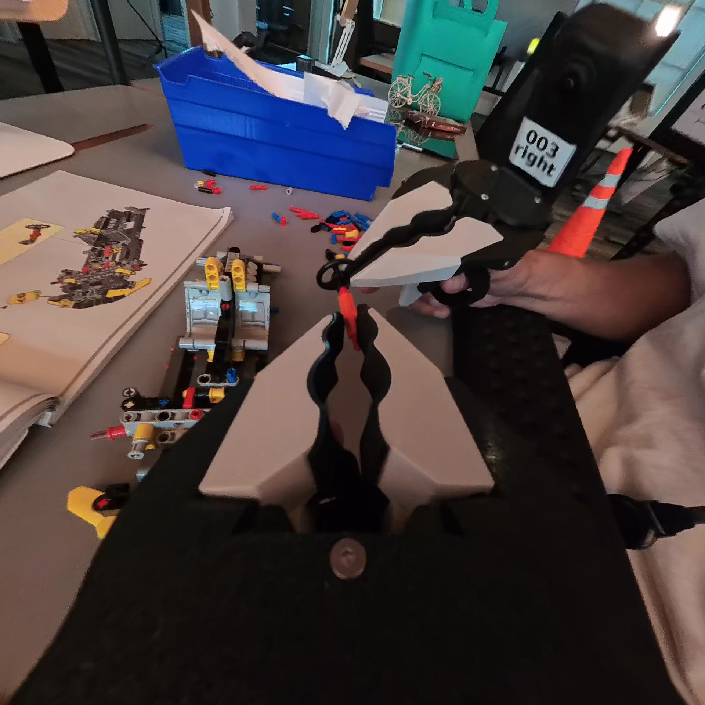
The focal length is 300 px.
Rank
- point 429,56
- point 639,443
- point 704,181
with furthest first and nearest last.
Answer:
point 429,56 → point 704,181 → point 639,443

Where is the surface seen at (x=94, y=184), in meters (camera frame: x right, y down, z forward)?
(-0.287, -0.187, 0.328)

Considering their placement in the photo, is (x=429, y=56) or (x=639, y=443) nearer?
(x=639, y=443)

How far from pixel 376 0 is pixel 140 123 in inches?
261.47

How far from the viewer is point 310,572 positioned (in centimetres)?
4.8

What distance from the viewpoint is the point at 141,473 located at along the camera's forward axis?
0.454ft

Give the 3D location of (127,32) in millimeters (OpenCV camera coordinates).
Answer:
(-2772, -3942, 3639)

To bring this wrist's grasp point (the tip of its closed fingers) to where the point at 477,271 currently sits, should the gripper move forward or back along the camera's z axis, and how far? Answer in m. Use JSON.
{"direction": "forward", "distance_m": 0.036}

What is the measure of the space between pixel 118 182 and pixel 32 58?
224.8 cm

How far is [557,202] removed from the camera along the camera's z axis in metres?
3.07

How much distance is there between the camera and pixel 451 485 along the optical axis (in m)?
0.07

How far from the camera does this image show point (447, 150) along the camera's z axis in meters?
0.75

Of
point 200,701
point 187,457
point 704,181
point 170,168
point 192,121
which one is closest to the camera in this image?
point 200,701

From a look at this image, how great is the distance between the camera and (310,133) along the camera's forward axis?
378 millimetres

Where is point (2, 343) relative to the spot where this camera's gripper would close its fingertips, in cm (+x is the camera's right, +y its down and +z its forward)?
(-22.3, 0.9, 3.5)

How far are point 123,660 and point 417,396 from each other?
76mm

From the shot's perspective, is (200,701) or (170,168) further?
(170,168)

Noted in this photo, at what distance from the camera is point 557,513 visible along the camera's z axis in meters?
0.06

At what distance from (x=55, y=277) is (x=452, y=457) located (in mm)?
317

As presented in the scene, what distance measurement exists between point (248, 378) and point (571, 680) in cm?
19.4

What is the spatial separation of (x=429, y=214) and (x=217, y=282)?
0.14m

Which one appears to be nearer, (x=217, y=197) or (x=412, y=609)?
(x=412, y=609)

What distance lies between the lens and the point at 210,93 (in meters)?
0.34

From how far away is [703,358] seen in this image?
0.22 meters

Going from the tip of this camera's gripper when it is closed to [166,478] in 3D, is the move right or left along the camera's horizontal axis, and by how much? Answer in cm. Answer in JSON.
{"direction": "left", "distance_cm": 4.1}

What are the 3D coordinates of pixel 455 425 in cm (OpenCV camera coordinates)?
(2.8, 2.0, 8.0)

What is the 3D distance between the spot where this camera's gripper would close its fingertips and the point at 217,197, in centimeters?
33.2
